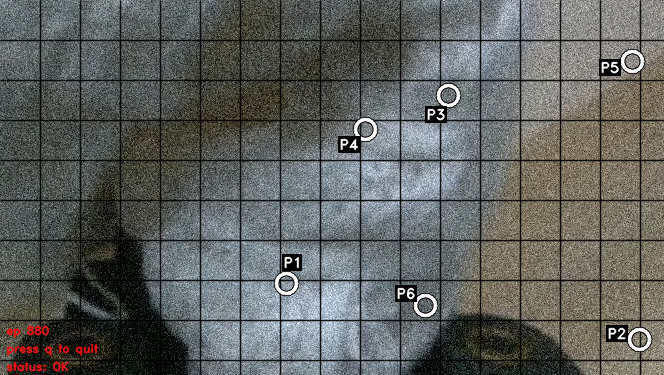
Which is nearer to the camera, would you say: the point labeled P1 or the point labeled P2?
The point labeled P1.
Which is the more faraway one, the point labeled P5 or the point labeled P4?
The point labeled P5.
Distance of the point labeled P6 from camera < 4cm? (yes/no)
No.
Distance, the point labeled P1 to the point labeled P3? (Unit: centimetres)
2.0cm.
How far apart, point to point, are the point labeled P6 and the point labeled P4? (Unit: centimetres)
1.7cm.
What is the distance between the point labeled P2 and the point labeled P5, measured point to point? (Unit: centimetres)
7.0cm.
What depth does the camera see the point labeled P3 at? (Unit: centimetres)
6.6cm.
